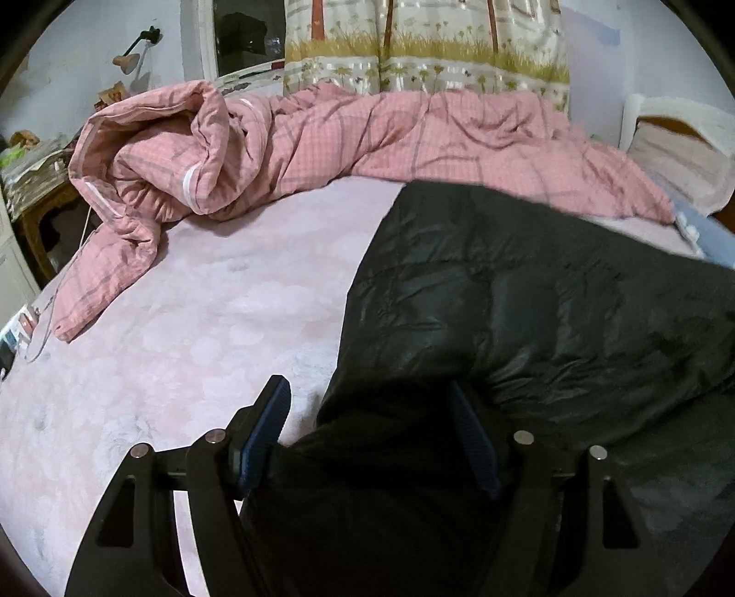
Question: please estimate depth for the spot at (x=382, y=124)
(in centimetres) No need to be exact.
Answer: Its depth is about 47 centimetres.

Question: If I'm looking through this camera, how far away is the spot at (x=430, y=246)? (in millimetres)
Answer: Close to 146 millimetres.

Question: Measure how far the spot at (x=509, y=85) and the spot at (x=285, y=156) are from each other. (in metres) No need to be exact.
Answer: approx 1.04 metres

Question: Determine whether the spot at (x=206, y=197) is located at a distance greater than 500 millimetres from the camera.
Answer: No

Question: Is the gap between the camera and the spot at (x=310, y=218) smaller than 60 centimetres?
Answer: Yes

